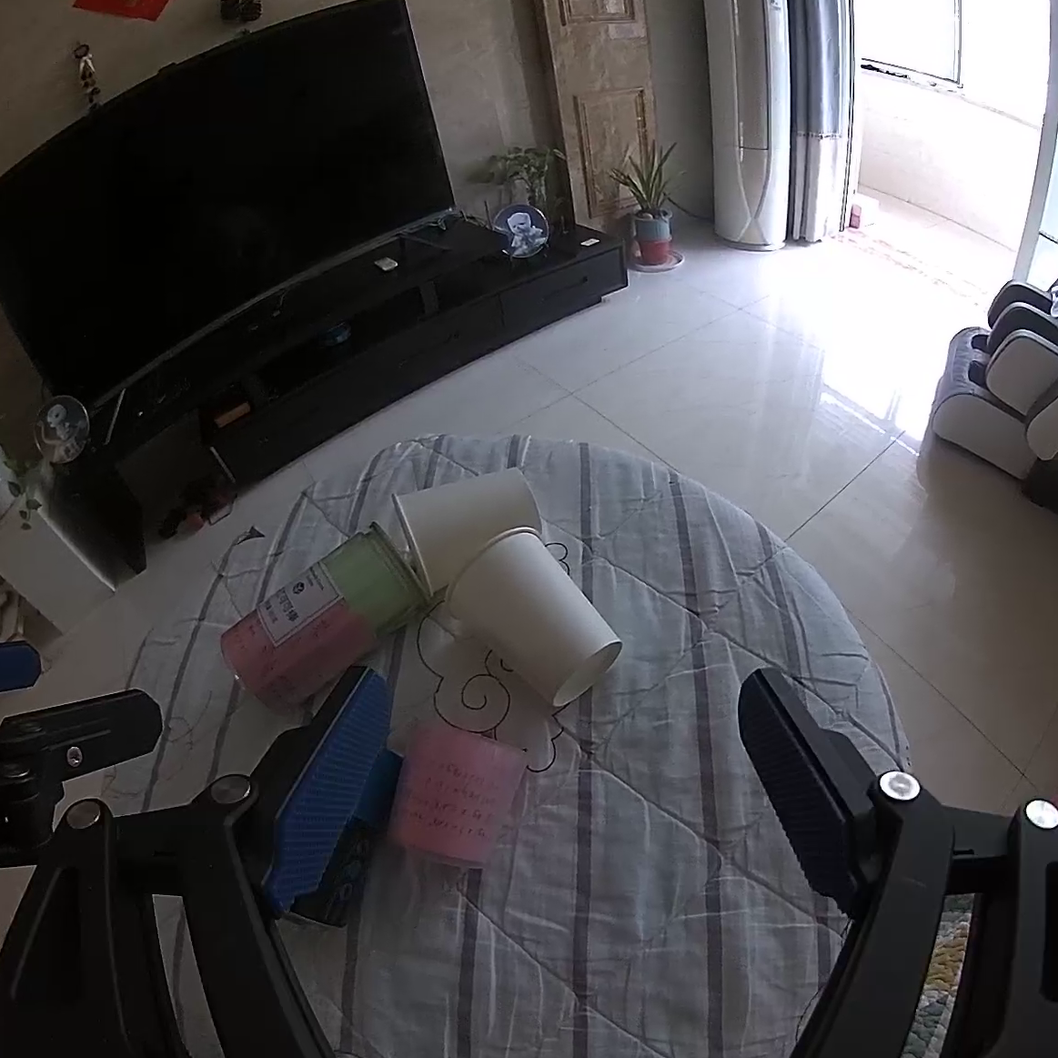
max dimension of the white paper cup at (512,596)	10.3 cm
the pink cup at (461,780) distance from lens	25.7 cm
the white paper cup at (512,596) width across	5.9 cm
